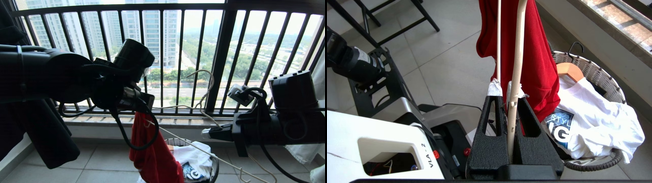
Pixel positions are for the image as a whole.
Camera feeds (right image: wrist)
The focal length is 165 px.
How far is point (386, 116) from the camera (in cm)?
43.1
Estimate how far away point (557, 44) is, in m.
0.965
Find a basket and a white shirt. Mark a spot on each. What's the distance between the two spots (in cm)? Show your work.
Basket: pixel (593, 69), depth ≈ 53.2 cm
White shirt: pixel (601, 114), depth ≈ 44.6 cm
Offset in the image plane ≈ 13.7 cm
Depth offset = 53.2 − 44.6 = 8.6 cm
Total distance = √(offset in the image plane² + depth offset²) = √(13.7² + 8.6²) = 16.2 cm
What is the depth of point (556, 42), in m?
0.971
